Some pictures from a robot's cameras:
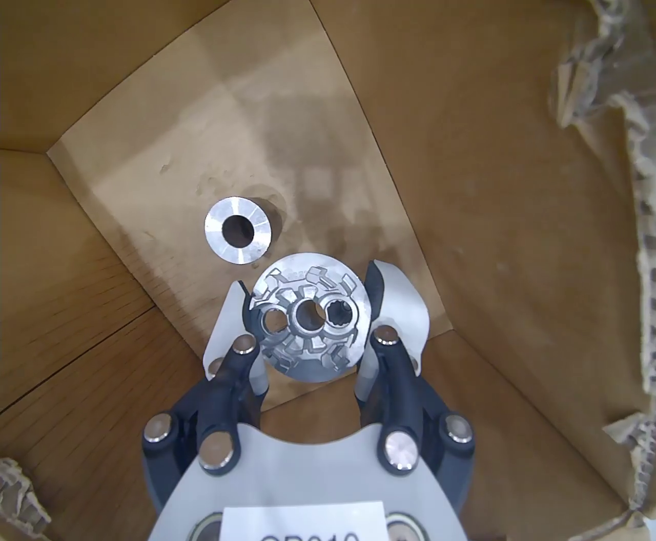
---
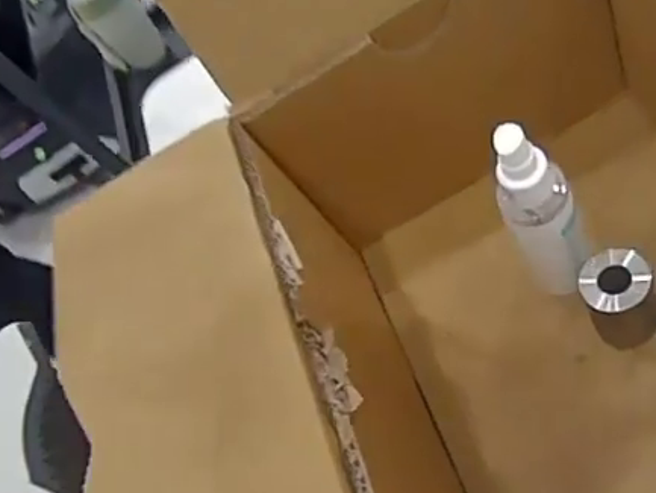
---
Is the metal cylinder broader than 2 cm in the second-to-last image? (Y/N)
Y
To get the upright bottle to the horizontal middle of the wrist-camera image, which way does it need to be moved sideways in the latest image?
left
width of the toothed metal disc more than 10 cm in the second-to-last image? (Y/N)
N
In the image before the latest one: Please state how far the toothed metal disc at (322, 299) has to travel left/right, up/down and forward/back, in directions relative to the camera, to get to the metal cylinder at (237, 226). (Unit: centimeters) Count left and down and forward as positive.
[5.2, -4.2, 4.3]
